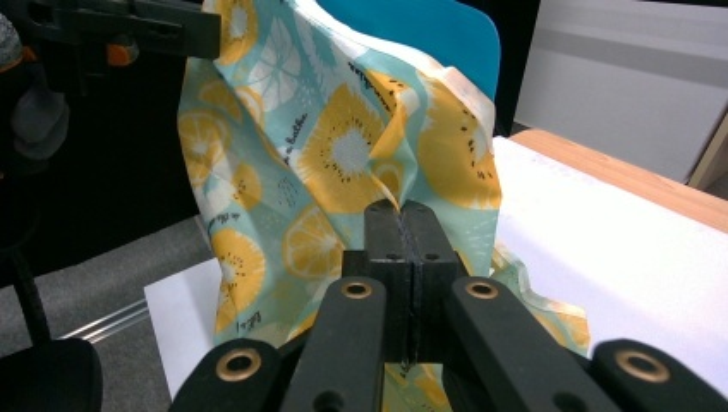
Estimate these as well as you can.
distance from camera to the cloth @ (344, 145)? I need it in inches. Roughly 5.9 inches.
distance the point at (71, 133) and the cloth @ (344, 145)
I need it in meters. It's about 1.188 meters.
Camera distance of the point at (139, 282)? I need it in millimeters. Depth: 1275 millimeters.
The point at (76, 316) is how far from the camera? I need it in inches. Approximately 46.5 inches.
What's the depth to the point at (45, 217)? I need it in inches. It's about 43.0 inches away.
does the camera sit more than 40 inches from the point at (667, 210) no
